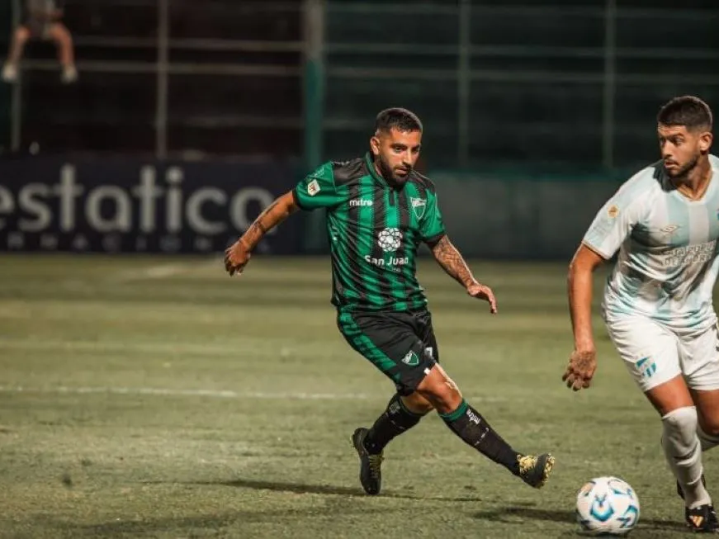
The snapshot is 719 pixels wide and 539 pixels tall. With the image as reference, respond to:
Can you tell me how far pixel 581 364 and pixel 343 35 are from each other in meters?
56.6

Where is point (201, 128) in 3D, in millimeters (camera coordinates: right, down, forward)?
(-3420, -3046, 71345)

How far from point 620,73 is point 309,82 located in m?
7.59

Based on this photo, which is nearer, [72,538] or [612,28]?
[72,538]

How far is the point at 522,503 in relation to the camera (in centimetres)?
1601

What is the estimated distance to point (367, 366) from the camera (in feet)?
91.0

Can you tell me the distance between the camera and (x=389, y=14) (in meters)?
70.1

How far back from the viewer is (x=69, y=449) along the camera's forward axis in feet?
61.9

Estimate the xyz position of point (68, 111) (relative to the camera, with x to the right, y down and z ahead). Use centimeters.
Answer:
(-616, -334, 7012)

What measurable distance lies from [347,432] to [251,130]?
50136mm

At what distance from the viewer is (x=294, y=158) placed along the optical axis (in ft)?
206

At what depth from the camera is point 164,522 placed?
14750mm

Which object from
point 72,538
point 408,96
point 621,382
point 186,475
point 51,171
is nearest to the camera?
point 72,538

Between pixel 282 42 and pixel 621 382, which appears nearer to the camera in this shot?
pixel 621 382

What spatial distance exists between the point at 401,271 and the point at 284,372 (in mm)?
10634

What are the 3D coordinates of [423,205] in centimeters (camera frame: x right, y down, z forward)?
(32, -31, 1631)

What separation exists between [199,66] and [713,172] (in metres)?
54.7

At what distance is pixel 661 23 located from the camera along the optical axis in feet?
226

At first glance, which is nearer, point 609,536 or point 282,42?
point 609,536

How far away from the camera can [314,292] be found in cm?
4369

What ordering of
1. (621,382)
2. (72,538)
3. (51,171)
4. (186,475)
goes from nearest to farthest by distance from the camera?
(72,538), (186,475), (621,382), (51,171)

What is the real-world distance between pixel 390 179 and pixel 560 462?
2902 millimetres

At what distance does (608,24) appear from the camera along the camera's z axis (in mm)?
68146
